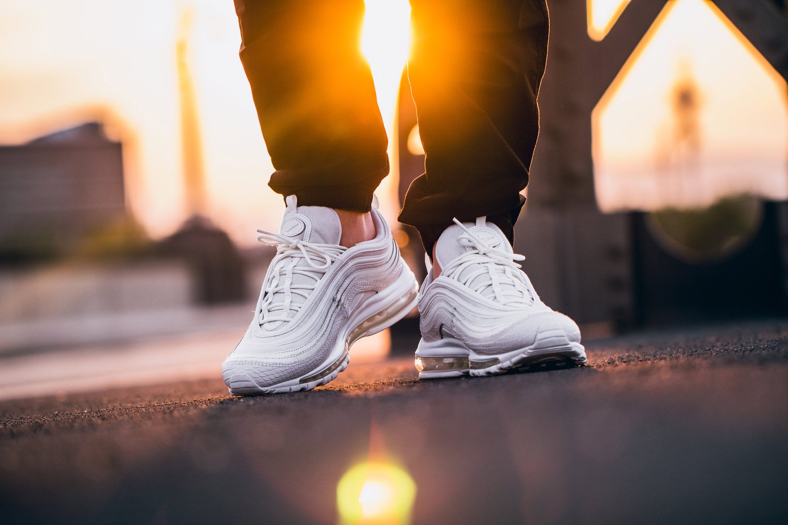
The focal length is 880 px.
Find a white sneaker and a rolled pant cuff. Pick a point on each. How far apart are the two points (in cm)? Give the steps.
White sneaker: at (317, 303), depth ≈ 97.3 cm
Rolled pant cuff: at (336, 193), depth ≈ 102.9 cm
Gap in the image plane ≈ 12.7 cm
Depth gap = 102.9 - 97.3 = 5.6 cm
Straight-line distance = √(gap in the image plane² + depth gap²) = √(12.7² + 5.6²) = 13.9 cm
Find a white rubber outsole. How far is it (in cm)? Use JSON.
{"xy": [343, 343], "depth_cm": 99.5}
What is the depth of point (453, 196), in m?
1.007
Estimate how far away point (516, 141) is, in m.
1.015
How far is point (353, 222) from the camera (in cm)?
105.6
